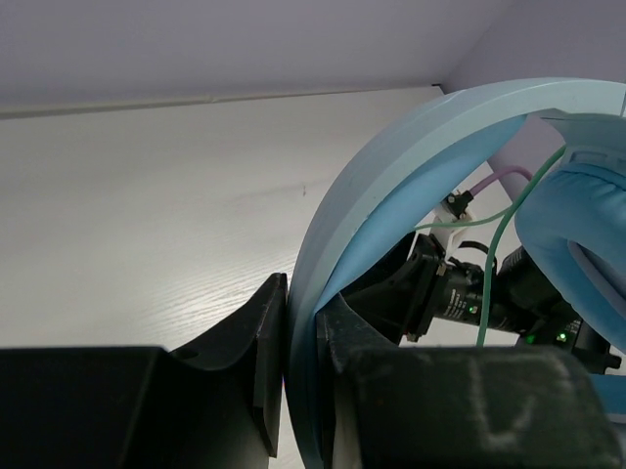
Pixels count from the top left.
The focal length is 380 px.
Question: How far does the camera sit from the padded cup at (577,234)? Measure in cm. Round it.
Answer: I'd estimate 15cm.

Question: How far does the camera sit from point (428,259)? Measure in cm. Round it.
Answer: I'd estimate 34cm.

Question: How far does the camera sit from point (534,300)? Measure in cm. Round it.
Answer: I'd estimate 34cm.

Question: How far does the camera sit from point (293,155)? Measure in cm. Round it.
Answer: I'd estimate 63cm.

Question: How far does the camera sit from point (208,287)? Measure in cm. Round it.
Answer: I'd estimate 49cm.

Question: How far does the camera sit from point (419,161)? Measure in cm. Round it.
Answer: I'd estimate 10cm.

